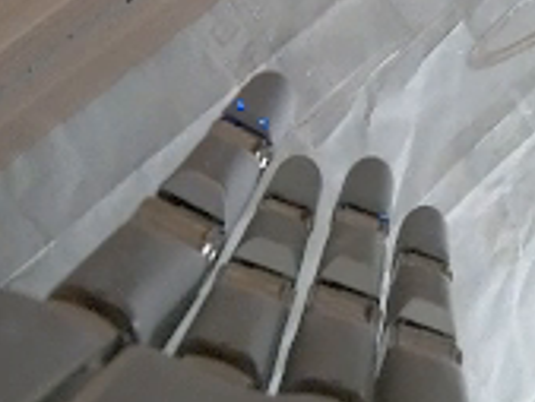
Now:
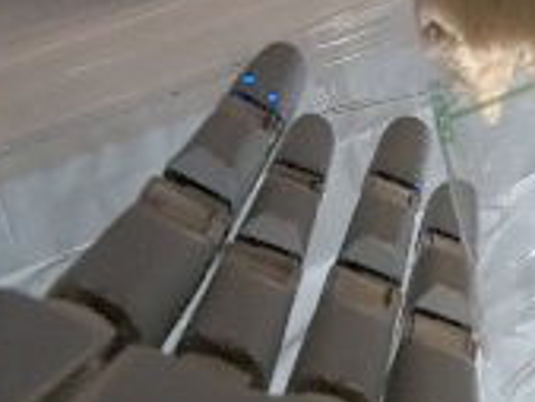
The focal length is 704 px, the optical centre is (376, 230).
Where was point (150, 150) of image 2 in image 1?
[62, 154]
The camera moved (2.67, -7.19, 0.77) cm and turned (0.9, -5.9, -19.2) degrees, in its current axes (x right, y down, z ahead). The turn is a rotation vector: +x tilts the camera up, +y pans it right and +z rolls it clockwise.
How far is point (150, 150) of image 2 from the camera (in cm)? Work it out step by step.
Match in image 1: (62, 154)
Lens distortion: small, but non-square pixels can throw off triangulation
Depth: about 71.4 cm
